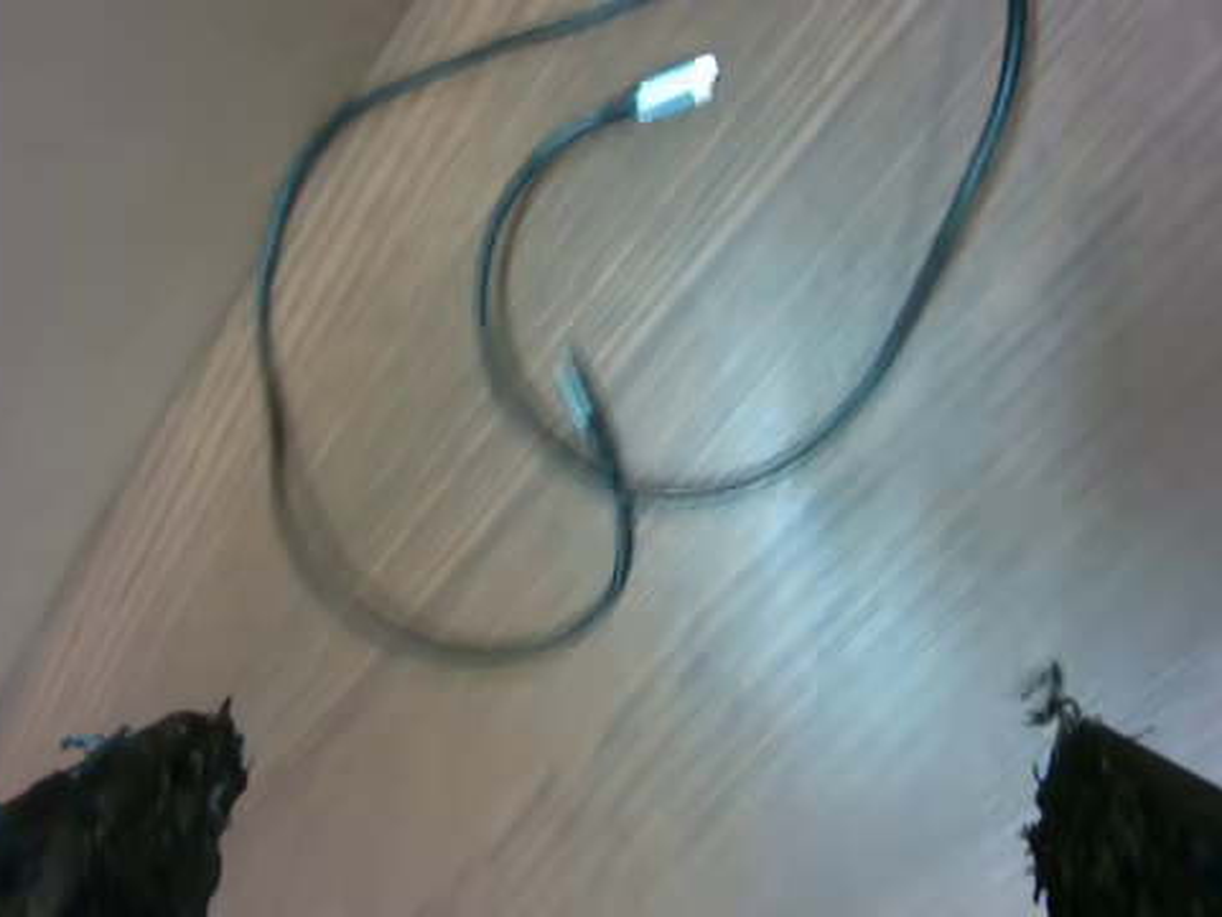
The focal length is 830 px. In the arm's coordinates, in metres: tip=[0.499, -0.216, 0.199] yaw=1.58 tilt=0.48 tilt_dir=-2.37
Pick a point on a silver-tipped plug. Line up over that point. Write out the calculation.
Silver-tipped plug: at (681, 87)
Spot straight below the gripper: (849, 509)
Offset right in the picture ≈ -0.063 m
Offset up in the picture ≈ 0.148 m
Picture right, in the arm's axes = (cos(yaw), sin(yaw)) = (cos(1.58), sin(1.58)) = (-0.009, 1.000)
Picture up, in the arm's axes = (-sin(yaw), cos(yaw)) = (-1.000, -0.009)
Move = offset right · picture right + offset up · picture up = -0.063 · (-0.009, 1.000) + 0.148 · (-1.000, -0.009) = (-0.147, -0.064) m
Target = tip + move = (0.499, -0.216) + (-0.147, -0.064) = (0.352, -0.280) m
Distance to move = √((-0.147)² + (-0.064)²) = 0.160 m
Lined up before the move (within 0.02 m)? 0.160 ≥ 0.02, so no
